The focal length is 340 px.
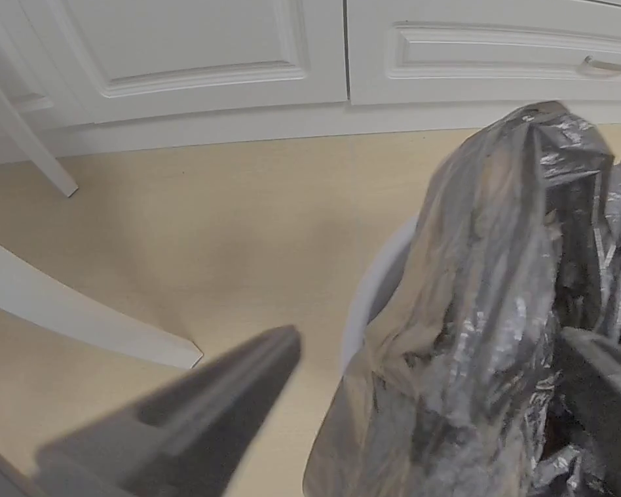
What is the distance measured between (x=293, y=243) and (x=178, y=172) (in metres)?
0.233

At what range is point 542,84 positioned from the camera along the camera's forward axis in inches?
14.96

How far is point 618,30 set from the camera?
0.870ft

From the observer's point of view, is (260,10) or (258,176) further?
(258,176)

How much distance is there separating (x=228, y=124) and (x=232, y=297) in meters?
0.252

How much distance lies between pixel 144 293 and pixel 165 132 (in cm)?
24.4

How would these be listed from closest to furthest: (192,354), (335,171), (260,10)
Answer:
(260,10) < (192,354) < (335,171)

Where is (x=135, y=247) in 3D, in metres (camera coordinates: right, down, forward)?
(-0.259, 0.007, 0.510)

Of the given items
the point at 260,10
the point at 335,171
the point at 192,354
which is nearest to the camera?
the point at 260,10

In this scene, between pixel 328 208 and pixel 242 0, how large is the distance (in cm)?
28.7

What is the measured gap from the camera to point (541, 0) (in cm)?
25.9

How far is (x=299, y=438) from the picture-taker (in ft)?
1.257

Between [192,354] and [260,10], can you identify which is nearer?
[260,10]

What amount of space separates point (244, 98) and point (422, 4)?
0.887 feet

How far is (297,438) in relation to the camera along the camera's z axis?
38.4 centimetres

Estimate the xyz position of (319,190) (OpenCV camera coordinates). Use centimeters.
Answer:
(1.1, -8.3, 49.9)

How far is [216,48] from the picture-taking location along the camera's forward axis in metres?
0.377

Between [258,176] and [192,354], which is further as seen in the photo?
[258,176]

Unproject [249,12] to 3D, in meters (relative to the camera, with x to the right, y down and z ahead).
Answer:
(-0.084, -0.250, 0.327)

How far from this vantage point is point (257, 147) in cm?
54.5

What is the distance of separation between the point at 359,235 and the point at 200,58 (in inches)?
12.10

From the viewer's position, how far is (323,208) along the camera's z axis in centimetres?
48.7

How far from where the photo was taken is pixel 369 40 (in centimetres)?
35.0
